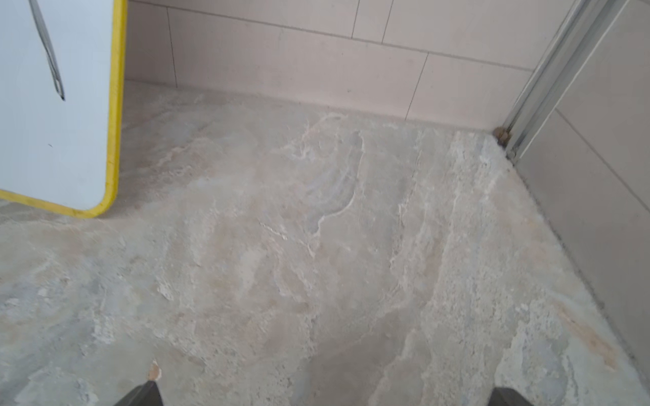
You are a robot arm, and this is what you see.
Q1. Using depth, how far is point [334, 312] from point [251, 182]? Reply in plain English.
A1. They're about 14.2 centimeters apart.

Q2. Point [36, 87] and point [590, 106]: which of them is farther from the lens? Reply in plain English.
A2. Point [590, 106] is deeper.

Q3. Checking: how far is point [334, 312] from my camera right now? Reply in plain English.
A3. The camera is 24.7 centimeters from point [334, 312].

